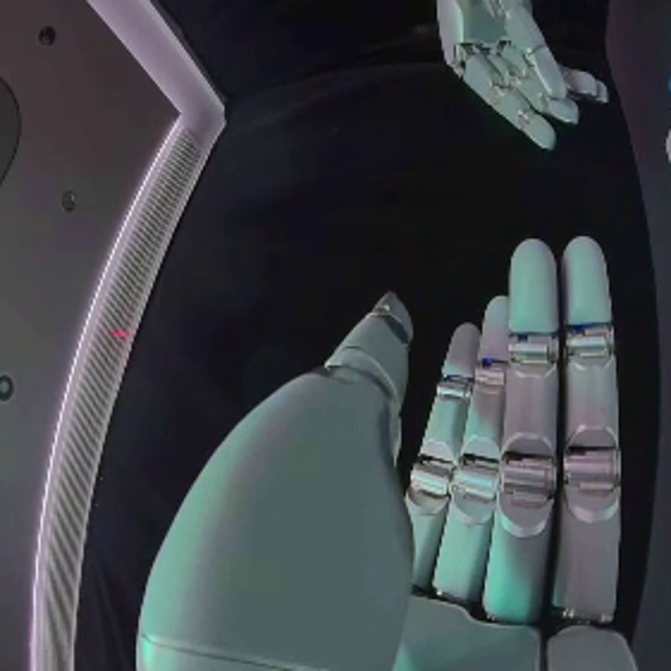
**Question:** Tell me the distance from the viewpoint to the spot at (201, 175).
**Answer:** 53.7 inches.

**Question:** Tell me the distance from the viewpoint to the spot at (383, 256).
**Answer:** 29.8 inches.

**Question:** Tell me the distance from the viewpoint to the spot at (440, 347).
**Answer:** 24.2 inches.

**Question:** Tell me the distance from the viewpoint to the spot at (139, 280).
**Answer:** 46.2 inches.

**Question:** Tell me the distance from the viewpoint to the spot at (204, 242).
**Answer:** 44.5 inches.

